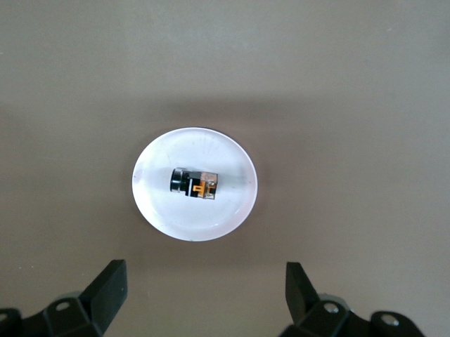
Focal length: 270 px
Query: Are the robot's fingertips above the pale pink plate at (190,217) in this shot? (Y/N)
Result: N
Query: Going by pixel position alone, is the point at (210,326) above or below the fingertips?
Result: Below
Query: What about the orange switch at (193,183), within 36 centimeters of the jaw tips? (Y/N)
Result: Y
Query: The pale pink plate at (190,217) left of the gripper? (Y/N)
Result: Y
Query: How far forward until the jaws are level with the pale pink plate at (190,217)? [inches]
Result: Approximately 10.8 inches
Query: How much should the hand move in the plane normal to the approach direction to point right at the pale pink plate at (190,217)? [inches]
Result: Left 1.8 inches; down 2.0 inches
